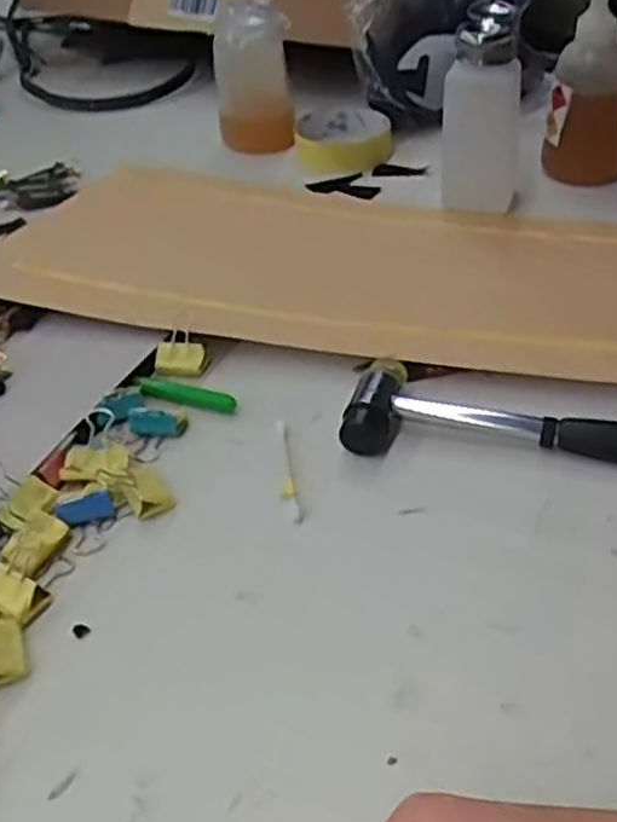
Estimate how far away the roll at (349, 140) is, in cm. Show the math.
Edge pixels: (294, 140), (393, 140)
Physical span ≈ 8.4 cm
Apparent span = 393 - 294 = 99 px
Focal length ≈ 840 px
Distance from the camera = focal length * physical span / apparent span = 840 * 8.4 / 99 = 71.3 cm
